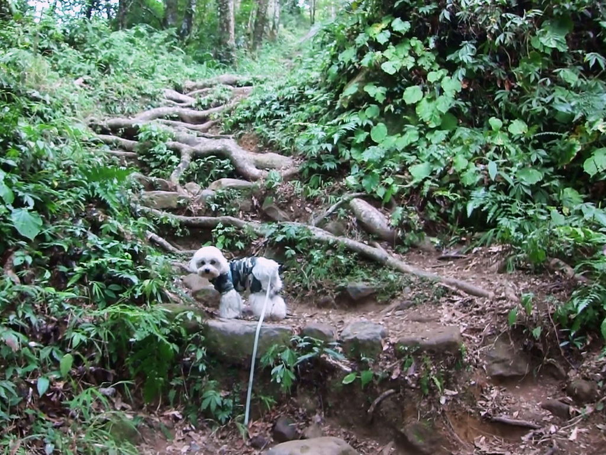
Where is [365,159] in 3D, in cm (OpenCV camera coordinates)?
(77, -84, 672)

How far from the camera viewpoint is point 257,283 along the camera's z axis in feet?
15.5

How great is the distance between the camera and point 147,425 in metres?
3.98

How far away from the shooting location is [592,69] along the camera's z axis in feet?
23.1

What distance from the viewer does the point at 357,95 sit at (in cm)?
754

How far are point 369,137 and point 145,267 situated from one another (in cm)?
358

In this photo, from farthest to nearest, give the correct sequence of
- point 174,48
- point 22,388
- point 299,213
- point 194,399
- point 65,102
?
point 174,48
point 65,102
point 299,213
point 194,399
point 22,388

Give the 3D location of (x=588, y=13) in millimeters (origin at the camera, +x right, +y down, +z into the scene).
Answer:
(3682, -2759, 7031)

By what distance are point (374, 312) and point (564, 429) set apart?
5.93 feet

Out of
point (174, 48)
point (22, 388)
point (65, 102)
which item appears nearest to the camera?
point (22, 388)

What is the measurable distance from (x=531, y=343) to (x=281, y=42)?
14.2m

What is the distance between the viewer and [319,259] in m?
5.59

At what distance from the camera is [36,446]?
10.8 feet

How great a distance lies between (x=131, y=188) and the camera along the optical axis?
646 cm

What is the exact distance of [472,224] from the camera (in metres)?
6.05

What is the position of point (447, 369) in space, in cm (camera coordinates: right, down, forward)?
(111, 110, 421)

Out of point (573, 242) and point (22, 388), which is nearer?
point (22, 388)

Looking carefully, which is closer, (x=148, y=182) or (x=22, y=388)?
(x=22, y=388)

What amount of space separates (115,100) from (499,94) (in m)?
6.09

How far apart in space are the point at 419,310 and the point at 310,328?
1121 mm

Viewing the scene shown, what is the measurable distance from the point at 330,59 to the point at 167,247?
4.23 meters

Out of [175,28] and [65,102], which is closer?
[65,102]

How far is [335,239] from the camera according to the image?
229 inches
